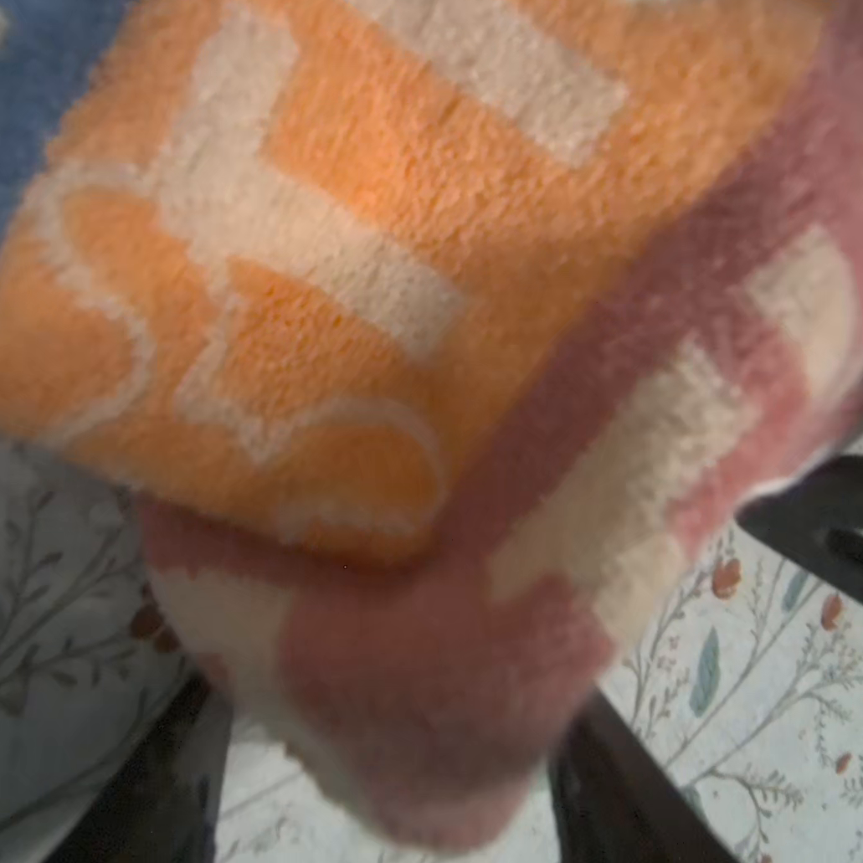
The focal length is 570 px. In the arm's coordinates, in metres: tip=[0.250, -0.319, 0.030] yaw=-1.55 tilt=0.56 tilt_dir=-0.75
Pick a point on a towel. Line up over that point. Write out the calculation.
Towel: at (438, 205)
Going straight down, the gripper lands at: (381, 691)
Gap right in the picture ≈ -0.004 m
Gap up in the picture ≈ 0.070 m
Picture right, in the arm's axes = (cos(yaw), sin(yaw)) = (cos(-1.55), sin(-1.55)) = (0.021, -1.000)
Picture up, in the arm's axes = (-sin(yaw), cos(yaw)) = (1.000, 0.021)
Move = gap right × picture right + gap up × picture up = -0.004 × (0.021, -1.000) + 0.070 × (1.000, 0.021) = (0.070, 0.005) m
New position = tip + move = (0.250, -0.319) + (0.070, 0.005) = (0.320, -0.314) m
Length of the move = √(0.070² + 0.005²) = 0.070 m
Lined up before moving (within 0.02 m)? 0.070 ≥ 0.02, so no
